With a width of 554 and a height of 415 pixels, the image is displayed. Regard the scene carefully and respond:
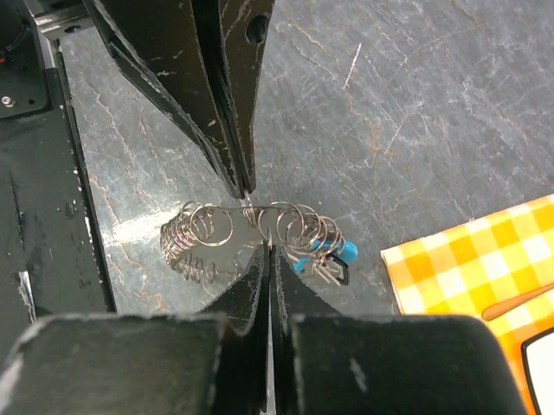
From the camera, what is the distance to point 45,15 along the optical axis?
11.7 cm

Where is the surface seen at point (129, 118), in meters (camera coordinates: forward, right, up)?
(0.356, -0.155, 0.096)

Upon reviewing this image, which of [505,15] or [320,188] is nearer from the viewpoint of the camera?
[320,188]

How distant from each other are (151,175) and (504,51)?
17.44 inches

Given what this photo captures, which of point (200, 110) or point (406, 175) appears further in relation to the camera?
point (406, 175)

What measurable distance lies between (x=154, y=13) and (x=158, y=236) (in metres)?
0.276

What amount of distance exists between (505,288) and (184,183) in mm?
341

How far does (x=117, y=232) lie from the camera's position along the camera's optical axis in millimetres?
329

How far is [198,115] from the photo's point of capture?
0.112m

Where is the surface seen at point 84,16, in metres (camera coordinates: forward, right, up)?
(0.122, -0.070, 0.070)

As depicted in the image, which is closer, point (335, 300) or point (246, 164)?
point (246, 164)

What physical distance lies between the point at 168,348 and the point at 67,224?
1.151 ft

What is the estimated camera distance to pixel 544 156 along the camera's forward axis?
38.2cm

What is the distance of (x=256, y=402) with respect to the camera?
0.222 ft

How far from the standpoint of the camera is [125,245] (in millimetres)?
326

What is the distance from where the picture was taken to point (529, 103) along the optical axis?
0.397 m

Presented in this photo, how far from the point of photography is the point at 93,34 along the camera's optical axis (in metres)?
0.377
